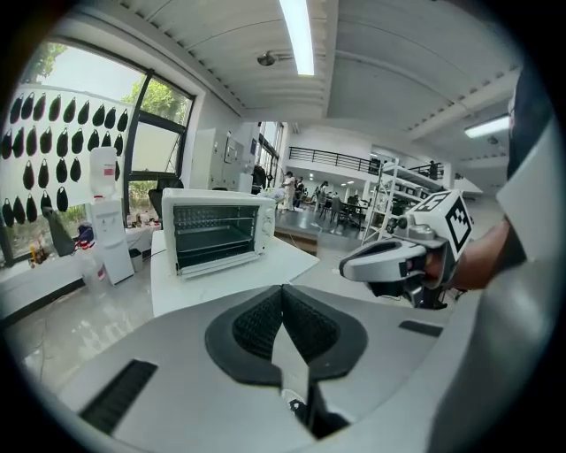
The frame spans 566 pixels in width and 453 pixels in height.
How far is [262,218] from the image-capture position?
22.37 inches

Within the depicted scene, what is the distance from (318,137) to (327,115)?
289.8 centimetres

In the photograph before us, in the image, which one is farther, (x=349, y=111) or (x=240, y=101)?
(x=240, y=101)

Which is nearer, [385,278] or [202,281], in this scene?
[385,278]

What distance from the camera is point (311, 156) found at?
500.2 cm

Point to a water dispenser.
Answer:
(104, 213)

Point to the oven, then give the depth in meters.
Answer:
(221,225), 0.678 meters

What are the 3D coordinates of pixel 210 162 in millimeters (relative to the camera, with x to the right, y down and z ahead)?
(-1052, -887, 1742)

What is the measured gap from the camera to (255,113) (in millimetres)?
2569

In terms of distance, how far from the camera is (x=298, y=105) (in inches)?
88.40

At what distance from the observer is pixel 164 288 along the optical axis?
0.306 metres

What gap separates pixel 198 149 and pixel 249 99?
1.651 meters

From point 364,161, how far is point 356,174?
2.216 ft

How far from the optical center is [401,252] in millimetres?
121

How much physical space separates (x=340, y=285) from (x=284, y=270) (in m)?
1.468

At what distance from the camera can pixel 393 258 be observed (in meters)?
0.119

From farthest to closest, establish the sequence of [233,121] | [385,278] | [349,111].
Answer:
[233,121] → [349,111] → [385,278]

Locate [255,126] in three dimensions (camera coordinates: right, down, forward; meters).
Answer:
(-0.769, -2.852, 3.414)

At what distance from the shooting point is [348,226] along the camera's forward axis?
13.273 feet
